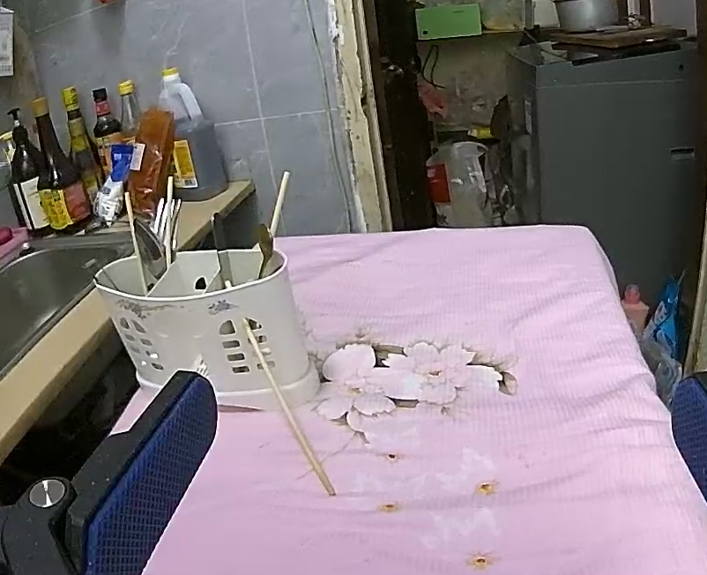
### distance the surface at (503, 287) and the surface at (321, 460)
Use cm.
29.3

### What depth does the camera see the surface at (601, 386) at, in cm?
41.7

### I'd like the distance from the camera to the surface at (321, 460). Use cm.
40.5

### Range to the surface at (249, 325), in cm?
43.4

